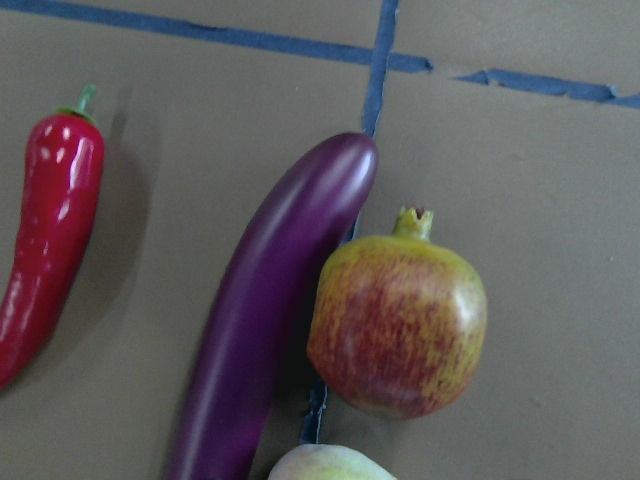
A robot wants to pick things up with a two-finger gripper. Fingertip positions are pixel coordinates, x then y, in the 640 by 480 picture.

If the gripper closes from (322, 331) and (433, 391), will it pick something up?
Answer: No

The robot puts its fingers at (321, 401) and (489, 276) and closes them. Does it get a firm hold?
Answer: Yes

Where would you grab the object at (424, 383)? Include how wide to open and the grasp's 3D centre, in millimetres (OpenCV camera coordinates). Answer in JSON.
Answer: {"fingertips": [[359, 222], [429, 422]], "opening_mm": 87, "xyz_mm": [30, 34, 194]}

